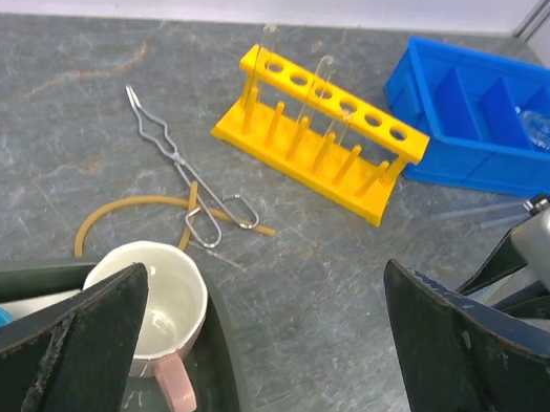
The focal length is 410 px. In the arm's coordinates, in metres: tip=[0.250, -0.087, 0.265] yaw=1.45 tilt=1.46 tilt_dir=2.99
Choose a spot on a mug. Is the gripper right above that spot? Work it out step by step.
Mug: at (176, 287)
Going straight down, the gripper lands at: (204, 398)
Error right in the picture ≈ -0.034 m
Error up in the picture ≈ 0.060 m
Picture right, in the arm's axes = (cos(yaw), sin(yaw)) = (cos(1.45), sin(1.45)) = (0.121, 0.993)
Picture up, in the arm's axes = (-sin(yaw), cos(yaw)) = (-0.993, 0.121)
Move = error right × picture right + error up × picture up = -0.034 × (0.121, 0.993) + 0.060 × (-0.993, 0.121) = (-0.064, -0.027) m
Goal = tip + move = (0.250, -0.087) + (-0.064, -0.027) = (0.186, -0.114) m
Length of the move = √((-0.064)² + (-0.027)²) = 0.069 m
Lined up (within 0.02 m)? 0.069 ≥ 0.02, so no
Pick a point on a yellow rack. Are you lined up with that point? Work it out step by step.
Yellow rack: at (359, 183)
Going straight down, the gripper lands at: (204, 398)
Error right in the picture ≈ 0.170 m
Error up in the picture ≈ 0.253 m
Picture right, in the arm's axes = (cos(yaw), sin(yaw)) = (cos(1.45), sin(1.45)) = (0.121, 0.993)
Picture up, in the arm's axes = (-sin(yaw), cos(yaw)) = (-0.993, 0.121)
Move = error right × picture right + error up × picture up = 0.170 × (0.121, 0.993) + 0.253 × (-0.993, 0.121) = (-0.231, 0.199) m
Goal = tip + move = (0.250, -0.087) + (-0.231, 0.199) = (0.019, 0.112) m
Length of the move = √((-0.231)² + 0.199²) = 0.305 m
Lined up (within 0.02 m)? 0.305 ≥ 0.02, so no
